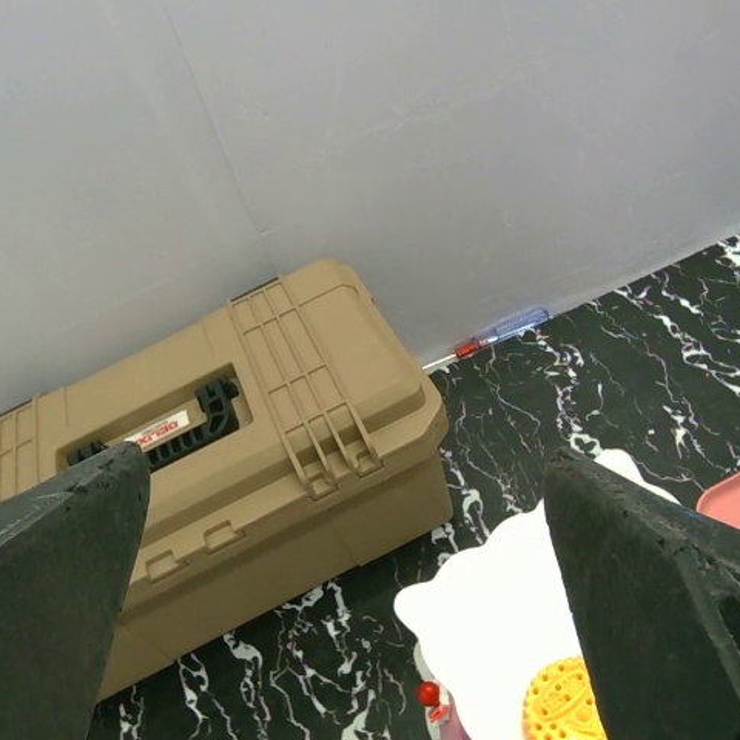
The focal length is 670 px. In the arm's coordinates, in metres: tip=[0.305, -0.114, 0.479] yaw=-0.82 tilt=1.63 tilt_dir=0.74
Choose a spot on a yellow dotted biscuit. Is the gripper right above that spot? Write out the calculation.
Yellow dotted biscuit: pixel (560, 713)
Where the gripper would land: (473, 722)
Gap right in the image ≈ 0.038 m
Gap up in the image ≈ 0.000 m
Image right, in the arm's axes = (cos(yaw), sin(yaw)) = (cos(-0.82), sin(-0.82)) = (0.682, -0.731)
Image up, in the arm's axes = (-sin(yaw), cos(yaw)) = (0.731, 0.682)
Move = gap right × image right + gap up × image up = 0.038 × (0.682, -0.731) + 0.000 × (0.731, 0.682) = (0.026, -0.028) m
Target = tip + move = (0.305, -0.114) + (0.026, -0.028) = (0.331, -0.142) m
Distance to move = √(0.026² + (-0.028)²) = 0.038 m
Lined up (within 0.02 m)? 0.038 ≥ 0.02, so no
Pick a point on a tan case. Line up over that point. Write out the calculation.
Tan case: pixel (292, 500)
Where the gripper would land: (473, 722)
Gap right in the image ≈ -0.125 m
Gap up in the image ≈ 0.186 m
Image right, in the arm's axes = (cos(yaw), sin(yaw)) = (cos(-0.82), sin(-0.82)) = (0.682, -0.731)
Image up, in the arm's axes = (-sin(yaw), cos(yaw)) = (0.731, 0.682)
Move = gap right × image right + gap up × image up = -0.125 × (0.682, -0.731) + 0.186 × (0.731, 0.682) = (0.051, 0.218) m
Target = tip + move = (0.305, -0.114) + (0.051, 0.218) = (0.356, 0.104) m
Distance to move = √(0.051² + 0.218²) = 0.224 m
Lined up before moving (within 0.02 m)? 0.224 ≥ 0.02, so no
